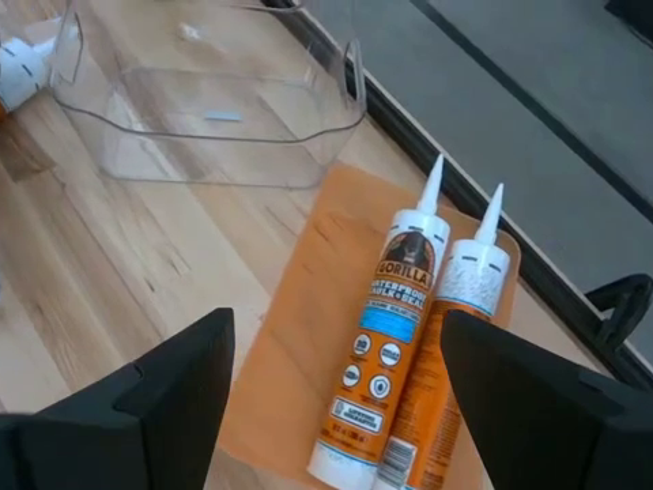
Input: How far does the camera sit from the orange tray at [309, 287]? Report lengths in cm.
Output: 41.9 cm.
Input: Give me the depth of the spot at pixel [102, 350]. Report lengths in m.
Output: 0.352 m.
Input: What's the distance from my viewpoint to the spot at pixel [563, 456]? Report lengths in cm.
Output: 6.6 cm.
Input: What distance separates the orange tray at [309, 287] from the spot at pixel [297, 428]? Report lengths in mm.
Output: 124 mm.
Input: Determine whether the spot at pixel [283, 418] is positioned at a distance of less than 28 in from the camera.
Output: Yes.
